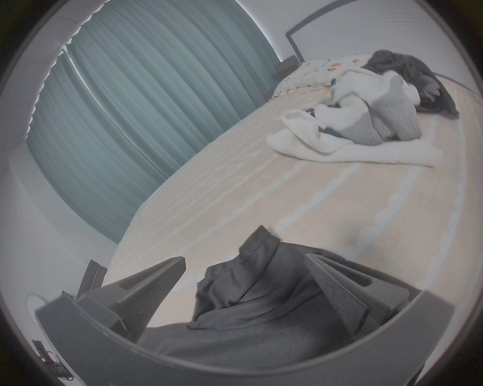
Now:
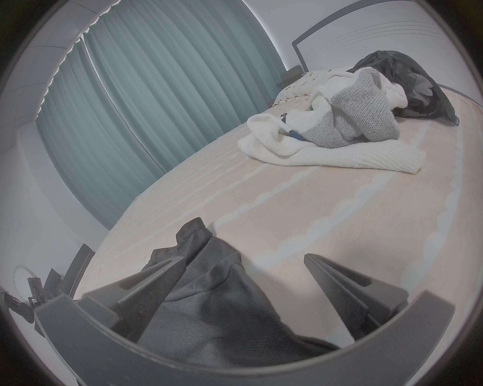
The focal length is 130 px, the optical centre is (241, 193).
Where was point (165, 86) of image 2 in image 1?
[158, 88]
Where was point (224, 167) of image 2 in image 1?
[250, 167]
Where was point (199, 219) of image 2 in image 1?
[262, 227]
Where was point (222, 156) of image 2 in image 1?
[240, 155]
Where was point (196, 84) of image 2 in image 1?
[190, 83]
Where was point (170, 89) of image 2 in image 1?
[164, 90]
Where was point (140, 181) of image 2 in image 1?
[142, 188]
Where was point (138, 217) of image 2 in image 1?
[153, 228]
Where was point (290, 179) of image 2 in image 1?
[340, 176]
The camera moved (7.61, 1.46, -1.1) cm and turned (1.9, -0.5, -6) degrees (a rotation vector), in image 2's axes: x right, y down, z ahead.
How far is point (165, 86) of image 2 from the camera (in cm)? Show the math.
In image 1: (158, 88)
Lens distortion: too large to triangulate
Depth ≈ 92.0 cm
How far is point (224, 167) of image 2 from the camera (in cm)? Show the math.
In image 1: (250, 167)
Lens distortion: small
With the camera's turn undone = (250, 167) rotated by (-1.9, 0.5, 6) degrees = (254, 173)
Parallax in x = 254 - 224 = 30 px
Pixels from centre = 254 - 241 = 13 px
Depth = (focal length · move right - pixels from centre · move ahead) / parallax = (130 · 7.61 - 13 · (-1.1)) / 30 = (989.3 - (-14.3)) / 30 = 1003.6 / 30 = 33.5 cm
